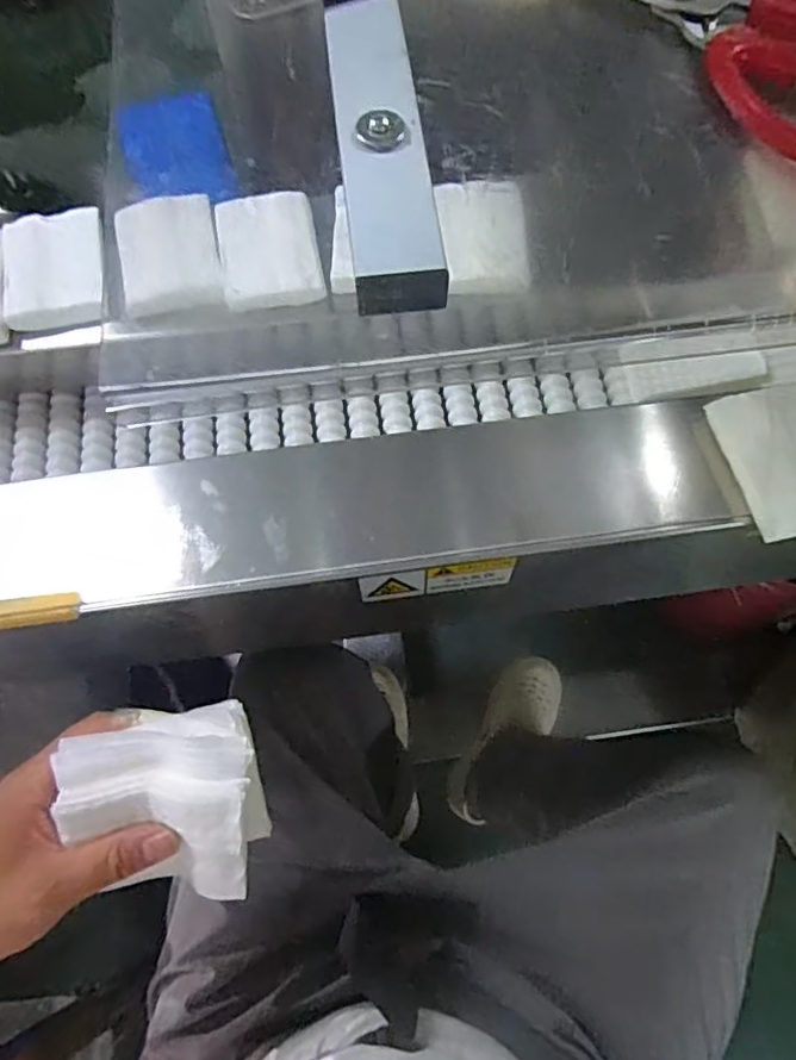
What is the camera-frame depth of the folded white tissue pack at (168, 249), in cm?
49.7
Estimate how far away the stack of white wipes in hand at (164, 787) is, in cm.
36.3
